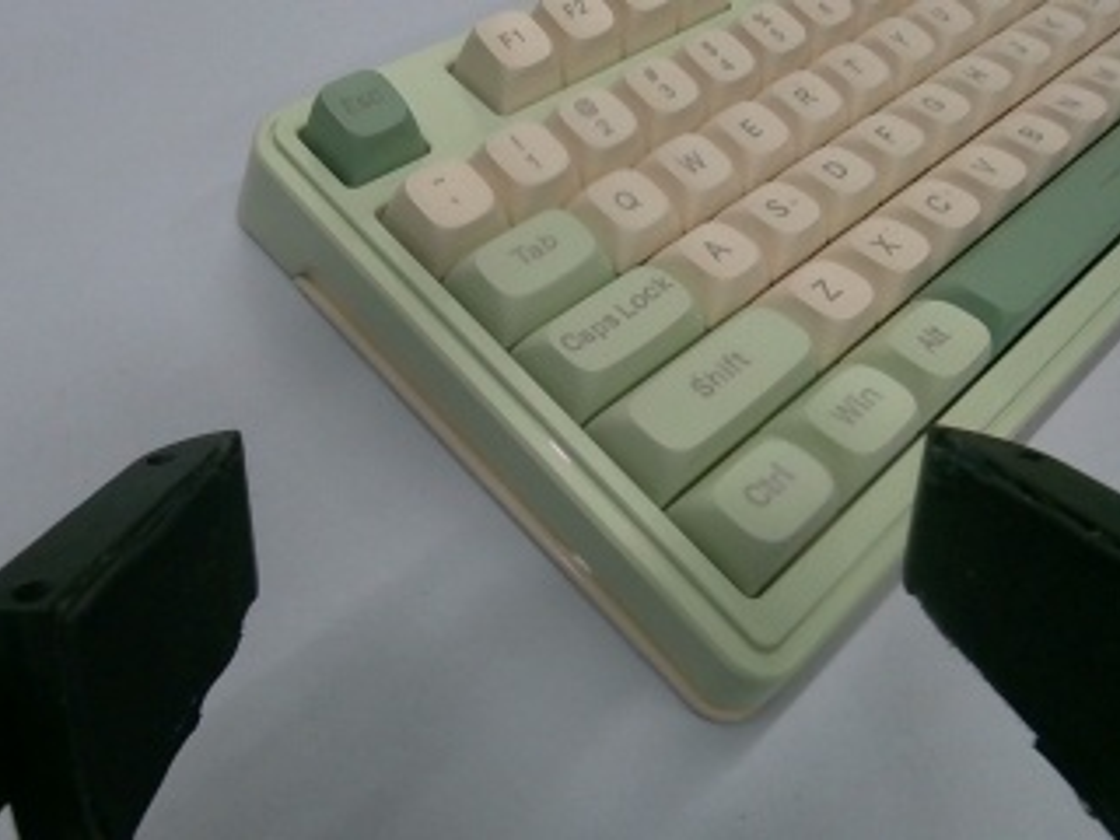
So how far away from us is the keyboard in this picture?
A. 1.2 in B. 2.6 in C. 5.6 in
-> C. 5.6 in
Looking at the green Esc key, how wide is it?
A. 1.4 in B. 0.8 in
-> B. 0.8 in
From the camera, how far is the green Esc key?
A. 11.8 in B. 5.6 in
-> B. 5.6 in
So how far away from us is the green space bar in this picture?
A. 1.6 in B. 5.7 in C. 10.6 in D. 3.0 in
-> B. 5.7 in
